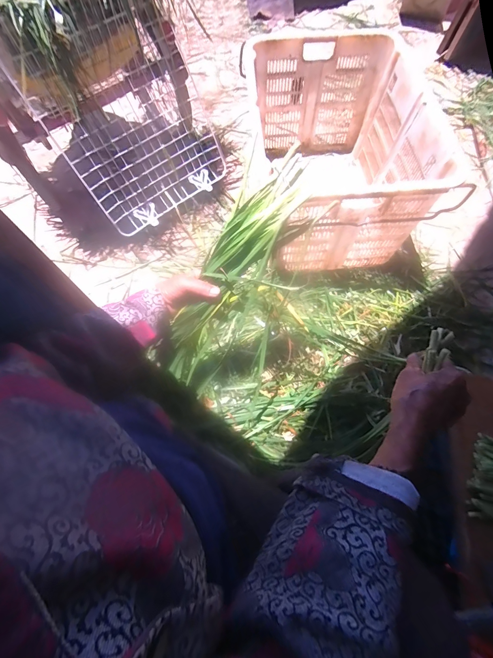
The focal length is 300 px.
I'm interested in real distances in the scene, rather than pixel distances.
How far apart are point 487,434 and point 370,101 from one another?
114.9cm

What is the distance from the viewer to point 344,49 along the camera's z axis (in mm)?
996

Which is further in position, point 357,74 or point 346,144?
point 346,144

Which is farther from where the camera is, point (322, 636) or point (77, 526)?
point (322, 636)

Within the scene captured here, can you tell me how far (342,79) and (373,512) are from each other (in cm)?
134.7

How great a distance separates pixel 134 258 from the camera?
1.052m

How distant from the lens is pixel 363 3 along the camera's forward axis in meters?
1.860

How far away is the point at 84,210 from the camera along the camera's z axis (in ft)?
3.705

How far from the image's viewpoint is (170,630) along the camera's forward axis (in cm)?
18.4

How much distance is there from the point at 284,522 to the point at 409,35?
253.6 centimetres

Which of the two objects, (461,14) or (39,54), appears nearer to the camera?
(39,54)

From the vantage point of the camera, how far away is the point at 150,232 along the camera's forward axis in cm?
108.6

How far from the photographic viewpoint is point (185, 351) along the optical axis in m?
0.536

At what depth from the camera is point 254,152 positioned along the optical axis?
4.197 ft

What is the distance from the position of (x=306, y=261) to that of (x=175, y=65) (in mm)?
712

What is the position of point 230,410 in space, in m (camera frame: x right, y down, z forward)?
(-0.033, 0.165, 0.606)

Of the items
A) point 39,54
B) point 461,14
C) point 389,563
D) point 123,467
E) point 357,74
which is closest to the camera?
point 123,467

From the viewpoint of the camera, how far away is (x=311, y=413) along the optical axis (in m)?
0.621

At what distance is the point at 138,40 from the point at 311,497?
115.0 cm

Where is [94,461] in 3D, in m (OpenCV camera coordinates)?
(-0.109, 0.095, 0.215)

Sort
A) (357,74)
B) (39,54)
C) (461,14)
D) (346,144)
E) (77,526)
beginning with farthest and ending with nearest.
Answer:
(461,14) > (346,144) > (357,74) > (39,54) > (77,526)

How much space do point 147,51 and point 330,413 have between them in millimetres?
1086

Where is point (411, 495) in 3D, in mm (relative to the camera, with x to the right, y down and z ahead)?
(159, 160, 288)
